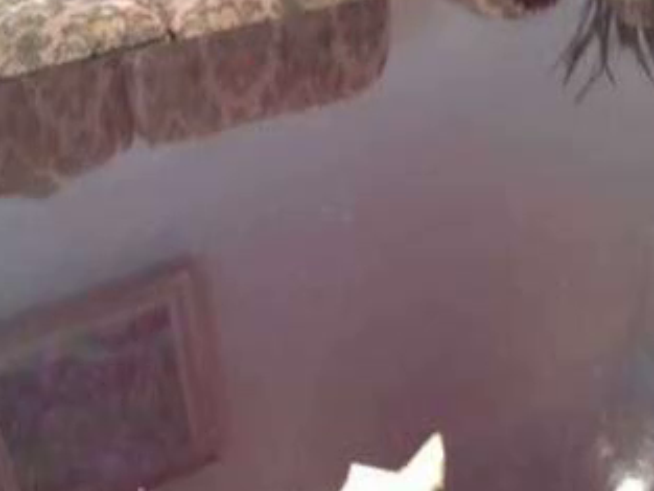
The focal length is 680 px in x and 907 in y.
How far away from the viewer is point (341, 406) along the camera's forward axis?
32.3 cm

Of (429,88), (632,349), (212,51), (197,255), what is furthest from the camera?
(212,51)

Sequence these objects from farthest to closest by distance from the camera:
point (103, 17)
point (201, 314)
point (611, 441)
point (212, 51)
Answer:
point (103, 17), point (212, 51), point (201, 314), point (611, 441)

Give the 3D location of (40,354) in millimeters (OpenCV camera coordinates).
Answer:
(-159, 45, 375)

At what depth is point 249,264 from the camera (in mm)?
431

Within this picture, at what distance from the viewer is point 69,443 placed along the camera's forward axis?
31.9 centimetres

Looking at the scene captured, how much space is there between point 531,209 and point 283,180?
0.18 m

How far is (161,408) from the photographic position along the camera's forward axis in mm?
334

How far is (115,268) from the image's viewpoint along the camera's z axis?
17.37 inches

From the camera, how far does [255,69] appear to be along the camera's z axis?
0.73 m

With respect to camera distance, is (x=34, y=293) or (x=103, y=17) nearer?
(x=34, y=293)

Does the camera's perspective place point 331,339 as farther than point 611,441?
Yes

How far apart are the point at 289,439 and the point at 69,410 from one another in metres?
0.12

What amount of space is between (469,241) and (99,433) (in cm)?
23.7

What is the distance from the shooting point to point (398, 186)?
0.50m

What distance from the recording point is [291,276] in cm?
41.6

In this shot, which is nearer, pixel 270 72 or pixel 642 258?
pixel 642 258

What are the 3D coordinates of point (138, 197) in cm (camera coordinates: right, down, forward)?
(-14.3, -2.7, 52.0)

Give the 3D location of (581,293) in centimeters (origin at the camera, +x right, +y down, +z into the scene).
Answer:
(14.2, 2.0, 37.8)

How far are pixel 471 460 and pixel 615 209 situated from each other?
0.22 metres

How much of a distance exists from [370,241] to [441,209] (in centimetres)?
5.8

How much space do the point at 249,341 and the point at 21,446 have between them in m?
0.12

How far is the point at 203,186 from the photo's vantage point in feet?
1.72
